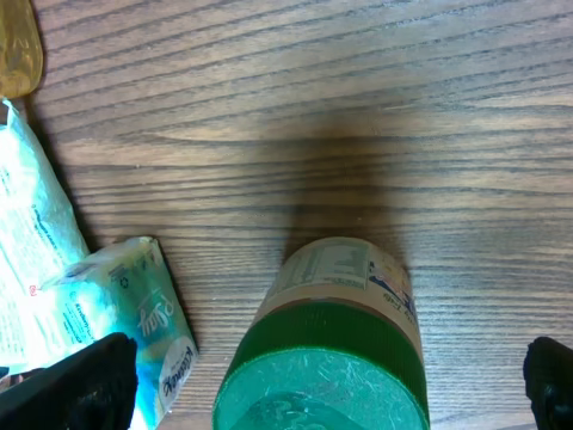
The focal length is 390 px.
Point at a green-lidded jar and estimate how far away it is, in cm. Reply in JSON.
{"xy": [326, 374], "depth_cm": 10.0}
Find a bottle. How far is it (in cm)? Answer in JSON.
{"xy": [2, 55], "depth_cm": 15.3}
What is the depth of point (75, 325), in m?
0.150
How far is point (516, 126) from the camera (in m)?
0.161
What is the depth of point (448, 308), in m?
0.190
